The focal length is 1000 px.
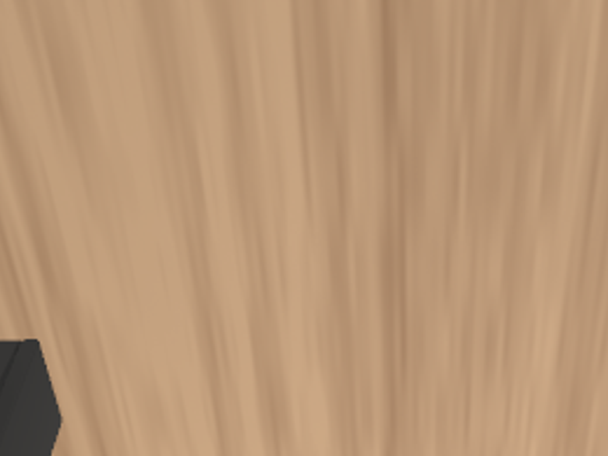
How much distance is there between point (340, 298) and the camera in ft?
0.742

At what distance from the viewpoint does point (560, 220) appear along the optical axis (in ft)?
0.683

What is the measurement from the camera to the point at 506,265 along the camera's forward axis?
0.711 feet

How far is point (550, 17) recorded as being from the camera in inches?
7.11

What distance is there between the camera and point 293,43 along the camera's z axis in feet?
0.619

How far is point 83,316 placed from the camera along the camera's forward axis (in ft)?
0.773
